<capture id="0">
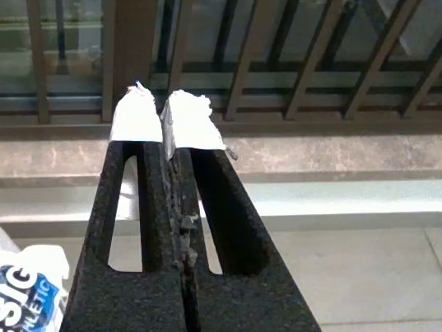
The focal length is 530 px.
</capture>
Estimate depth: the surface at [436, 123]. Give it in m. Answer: roughly 1.25 m
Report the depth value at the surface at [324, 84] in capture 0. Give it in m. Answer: roughly 1.15 m
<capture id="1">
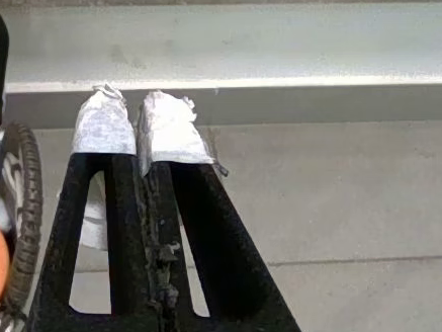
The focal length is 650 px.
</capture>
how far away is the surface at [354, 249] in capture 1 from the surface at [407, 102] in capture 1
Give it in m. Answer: roughly 0.26 m
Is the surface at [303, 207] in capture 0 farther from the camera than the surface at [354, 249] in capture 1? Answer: yes
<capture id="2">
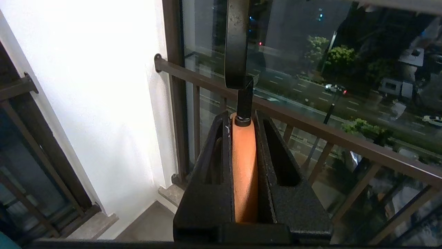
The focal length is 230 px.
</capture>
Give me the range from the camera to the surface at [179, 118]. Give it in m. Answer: roughly 1.10 m
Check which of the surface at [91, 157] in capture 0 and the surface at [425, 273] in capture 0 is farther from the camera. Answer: the surface at [425, 273] in capture 0
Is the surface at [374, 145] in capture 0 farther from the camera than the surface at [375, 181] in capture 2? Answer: yes
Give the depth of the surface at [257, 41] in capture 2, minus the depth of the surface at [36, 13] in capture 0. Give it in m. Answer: -0.20 m
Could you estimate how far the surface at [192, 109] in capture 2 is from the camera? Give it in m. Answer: roughly 1.04 m
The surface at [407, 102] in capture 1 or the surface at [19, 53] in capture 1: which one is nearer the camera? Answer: the surface at [19, 53] in capture 1
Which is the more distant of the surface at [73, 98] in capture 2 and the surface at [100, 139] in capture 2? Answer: the surface at [100, 139] in capture 2
